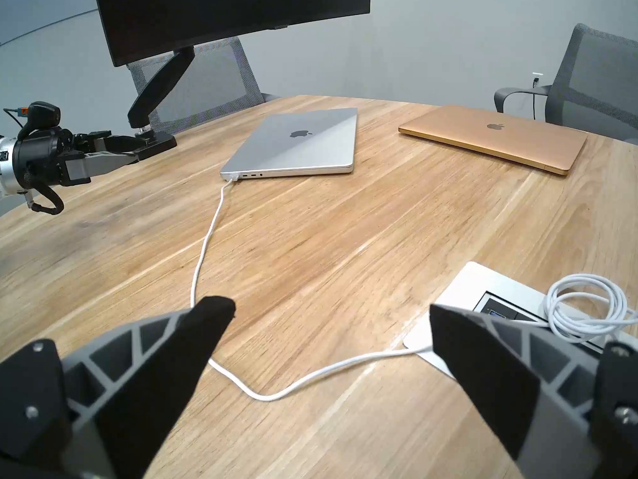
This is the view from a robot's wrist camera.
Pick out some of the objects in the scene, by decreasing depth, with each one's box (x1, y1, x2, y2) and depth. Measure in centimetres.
gray mesh chair: [127, 37, 277, 134], 117.8 cm
silver laptop: [221, 108, 358, 179], 55.8 cm
gold laptop: [398, 105, 587, 175], 46.1 cm

